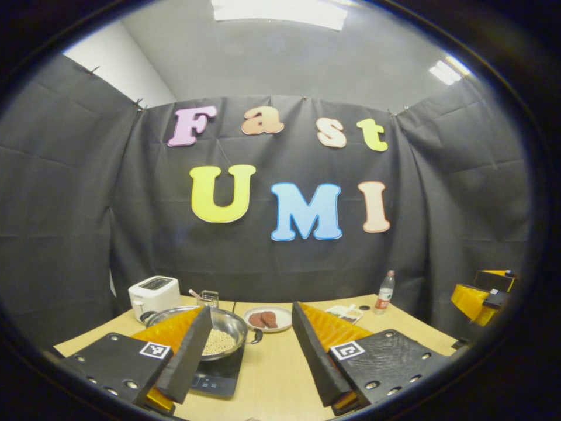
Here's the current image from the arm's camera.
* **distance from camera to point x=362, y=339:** 7.2 cm
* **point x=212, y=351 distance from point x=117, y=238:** 88.8 cm
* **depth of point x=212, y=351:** 34.2 cm
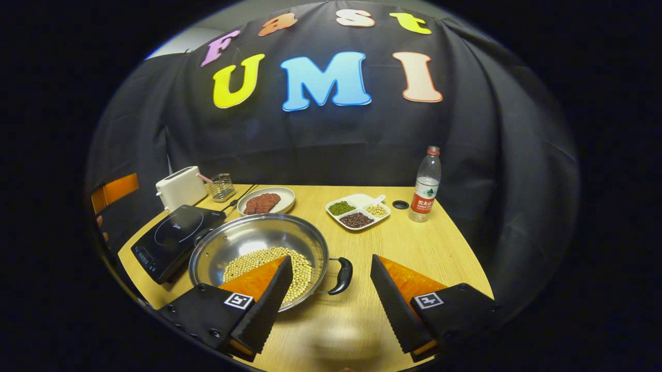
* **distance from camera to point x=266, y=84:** 54.7 cm
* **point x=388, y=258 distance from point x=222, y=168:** 90.9 cm
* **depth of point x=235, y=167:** 76.4 cm
